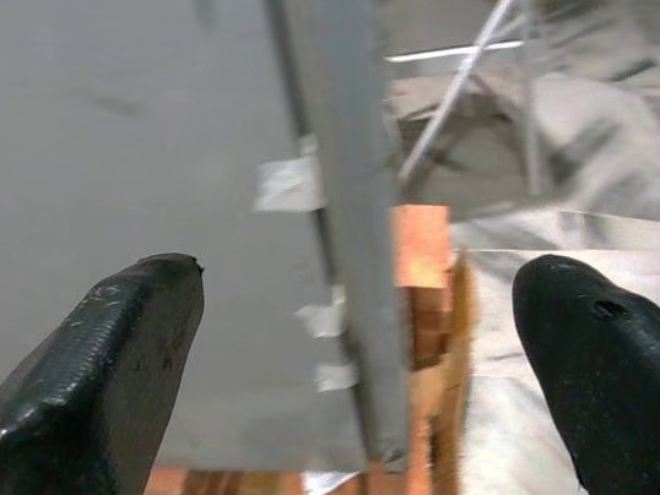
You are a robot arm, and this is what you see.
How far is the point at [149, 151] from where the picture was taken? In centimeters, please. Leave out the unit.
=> 29.3
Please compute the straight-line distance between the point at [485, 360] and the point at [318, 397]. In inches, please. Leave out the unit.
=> 20.9
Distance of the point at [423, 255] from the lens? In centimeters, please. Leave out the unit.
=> 86.8
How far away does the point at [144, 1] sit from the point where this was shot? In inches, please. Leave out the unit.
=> 9.1
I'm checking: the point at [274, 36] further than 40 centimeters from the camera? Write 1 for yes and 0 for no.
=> 0
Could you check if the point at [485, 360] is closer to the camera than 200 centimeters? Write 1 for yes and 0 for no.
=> 1
